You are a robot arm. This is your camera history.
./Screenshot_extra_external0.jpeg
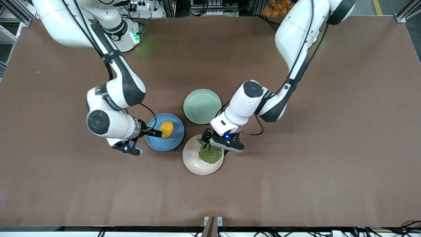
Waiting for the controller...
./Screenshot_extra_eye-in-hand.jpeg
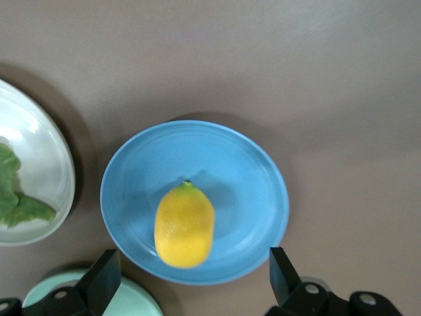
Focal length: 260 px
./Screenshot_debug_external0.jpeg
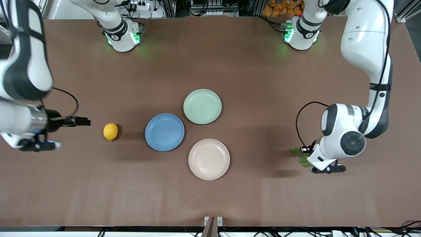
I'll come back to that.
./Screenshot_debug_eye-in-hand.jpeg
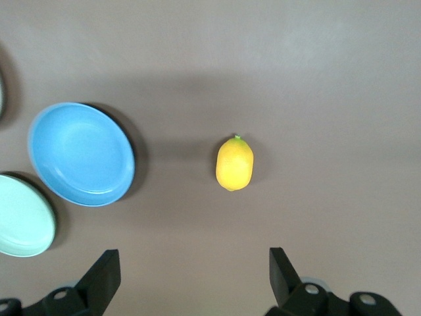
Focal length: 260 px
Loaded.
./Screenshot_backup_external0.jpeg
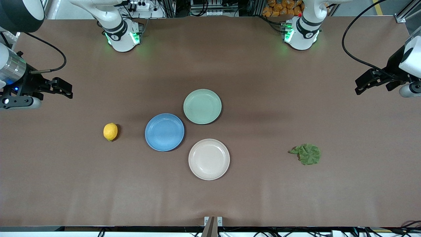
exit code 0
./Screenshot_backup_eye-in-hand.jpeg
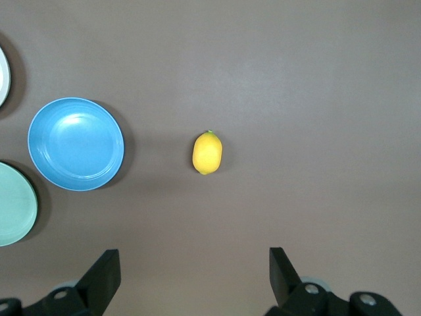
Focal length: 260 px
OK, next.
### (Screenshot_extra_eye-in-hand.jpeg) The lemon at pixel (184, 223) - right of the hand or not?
No.

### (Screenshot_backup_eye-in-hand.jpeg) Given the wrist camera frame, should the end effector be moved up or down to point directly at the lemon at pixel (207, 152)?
Up.

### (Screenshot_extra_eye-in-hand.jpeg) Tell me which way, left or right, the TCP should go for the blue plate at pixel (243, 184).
right

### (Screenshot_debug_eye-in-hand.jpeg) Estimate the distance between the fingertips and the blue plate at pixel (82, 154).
The gap is 400mm.

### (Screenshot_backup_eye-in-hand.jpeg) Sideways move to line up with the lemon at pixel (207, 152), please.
Looks like 5mm right.

